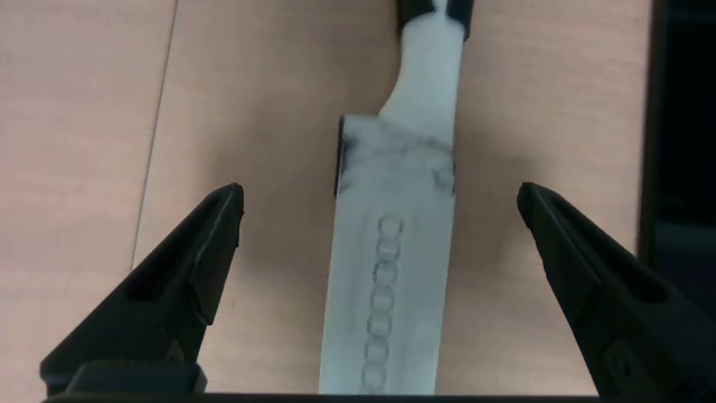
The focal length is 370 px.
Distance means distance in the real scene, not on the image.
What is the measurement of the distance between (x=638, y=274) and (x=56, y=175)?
8.05 inches

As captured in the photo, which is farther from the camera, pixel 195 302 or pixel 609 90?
pixel 609 90

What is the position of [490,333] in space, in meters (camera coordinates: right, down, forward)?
(0.051, 0.050, 0.140)

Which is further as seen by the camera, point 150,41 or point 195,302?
point 150,41

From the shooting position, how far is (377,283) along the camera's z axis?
12.9cm

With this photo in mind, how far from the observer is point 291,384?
5.49 inches

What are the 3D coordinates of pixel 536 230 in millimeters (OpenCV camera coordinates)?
(58, 9, 117)

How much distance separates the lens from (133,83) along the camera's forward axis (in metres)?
0.156

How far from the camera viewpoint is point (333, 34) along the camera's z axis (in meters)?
0.157

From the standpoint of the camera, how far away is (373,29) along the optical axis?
0.157 m

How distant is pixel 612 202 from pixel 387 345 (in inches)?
4.17

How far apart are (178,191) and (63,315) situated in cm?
6.6

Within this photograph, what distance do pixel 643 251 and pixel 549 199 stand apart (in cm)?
6.4

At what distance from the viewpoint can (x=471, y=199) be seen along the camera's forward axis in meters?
0.146

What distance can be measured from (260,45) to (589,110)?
0.462ft

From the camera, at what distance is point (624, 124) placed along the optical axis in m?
0.149

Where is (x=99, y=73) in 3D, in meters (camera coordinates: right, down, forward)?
(-0.112, -0.056, 0.157)

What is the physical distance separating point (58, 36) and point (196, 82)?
0.066m

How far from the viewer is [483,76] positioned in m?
0.152

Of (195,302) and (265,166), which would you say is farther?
(265,166)

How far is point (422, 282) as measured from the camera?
0.421 ft
